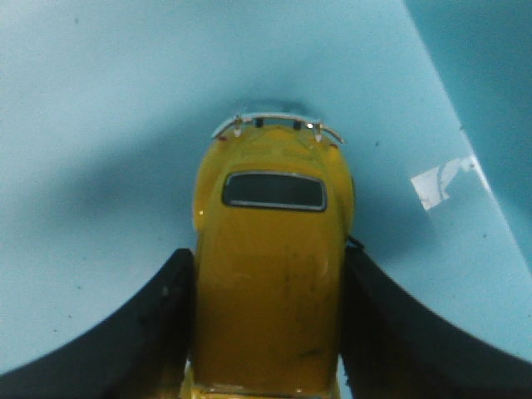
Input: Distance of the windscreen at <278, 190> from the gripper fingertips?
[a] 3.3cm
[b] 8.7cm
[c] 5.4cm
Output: a
